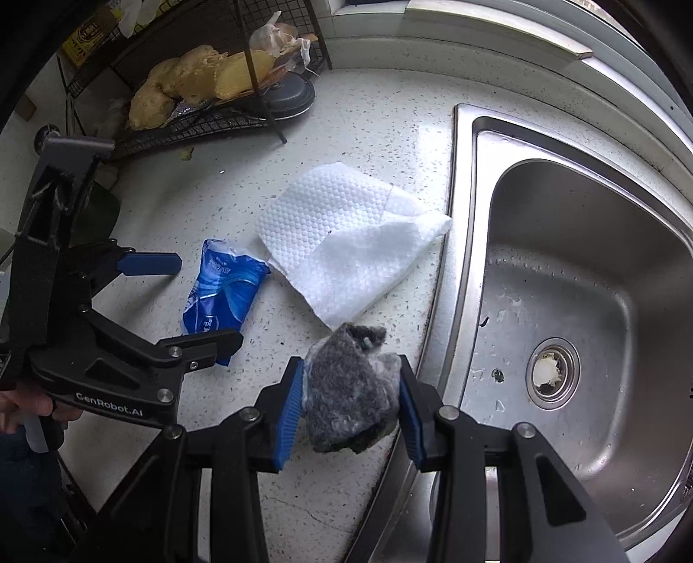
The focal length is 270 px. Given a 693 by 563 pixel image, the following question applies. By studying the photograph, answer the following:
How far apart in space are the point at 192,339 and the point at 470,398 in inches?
12.62

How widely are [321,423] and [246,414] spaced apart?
3.3 centimetres

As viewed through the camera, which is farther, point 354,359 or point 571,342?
point 571,342

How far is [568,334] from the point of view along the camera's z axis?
292 millimetres

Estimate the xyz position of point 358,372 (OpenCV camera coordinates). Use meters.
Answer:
(0.004, 0.032, 0.101)

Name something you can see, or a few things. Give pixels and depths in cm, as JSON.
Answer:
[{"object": "steel sink", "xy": [563, 277], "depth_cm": 30.5}, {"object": "grey fuzzy wad", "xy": [350, 386], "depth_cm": 9.9}]

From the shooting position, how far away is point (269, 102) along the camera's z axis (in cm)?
17.4

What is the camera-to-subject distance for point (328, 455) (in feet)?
0.46

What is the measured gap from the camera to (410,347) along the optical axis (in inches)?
5.89

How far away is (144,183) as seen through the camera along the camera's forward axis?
0.25m

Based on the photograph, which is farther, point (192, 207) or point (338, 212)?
point (192, 207)

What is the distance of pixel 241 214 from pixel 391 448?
0.20 metres

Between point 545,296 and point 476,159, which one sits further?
point 545,296

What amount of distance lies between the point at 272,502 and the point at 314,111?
13.45 inches

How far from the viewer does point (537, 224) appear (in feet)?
0.82

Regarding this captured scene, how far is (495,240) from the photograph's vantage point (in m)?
0.31

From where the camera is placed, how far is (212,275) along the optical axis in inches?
6.35

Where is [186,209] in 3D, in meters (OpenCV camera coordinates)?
(-0.160, -0.082, 0.214)
